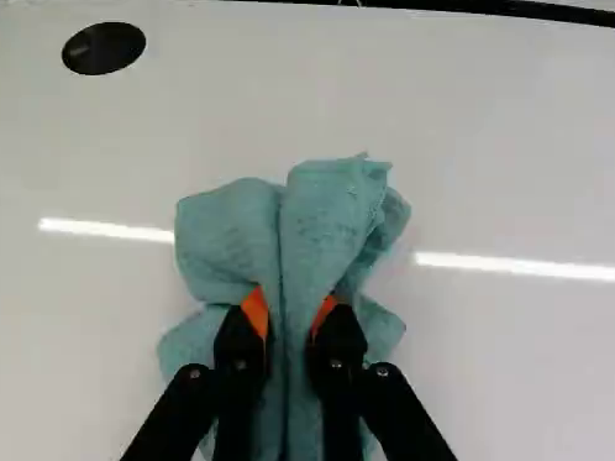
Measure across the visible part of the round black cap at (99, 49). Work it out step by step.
Physical size ≈ 8.9 cm
Opposite edges: (62, 60), (145, 36)
Apparent size = √((145 − 62)² + (60 − 36)²) = 86 px
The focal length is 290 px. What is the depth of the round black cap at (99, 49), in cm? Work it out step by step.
Depth = focal length × physical size / apparent size = 290 × 8.9 / 86 = 30.0 cm
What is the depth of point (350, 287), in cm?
17.1
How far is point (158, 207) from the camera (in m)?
0.234
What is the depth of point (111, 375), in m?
0.183
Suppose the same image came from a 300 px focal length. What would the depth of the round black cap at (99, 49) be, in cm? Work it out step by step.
Depth = focal length × physical size / apparent size = 300 × 8.9 / 86 = 31.0 cm
